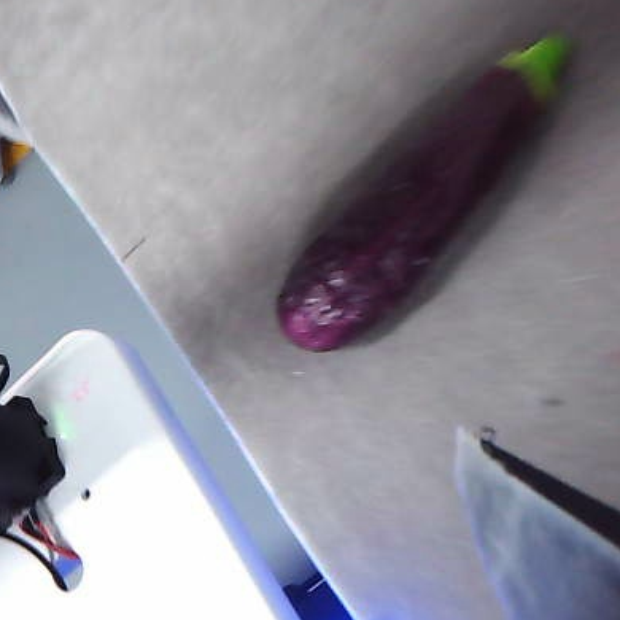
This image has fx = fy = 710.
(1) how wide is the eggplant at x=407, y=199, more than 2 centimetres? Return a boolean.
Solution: true
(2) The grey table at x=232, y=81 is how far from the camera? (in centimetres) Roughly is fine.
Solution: I'd estimate 39 centimetres.
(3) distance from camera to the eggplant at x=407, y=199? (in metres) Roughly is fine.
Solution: Looks like 0.29 metres.
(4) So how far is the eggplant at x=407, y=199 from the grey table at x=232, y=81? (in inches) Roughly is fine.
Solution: Straight line: 6 inches.
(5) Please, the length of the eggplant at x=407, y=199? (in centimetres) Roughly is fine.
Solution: It measures roughly 16 centimetres.
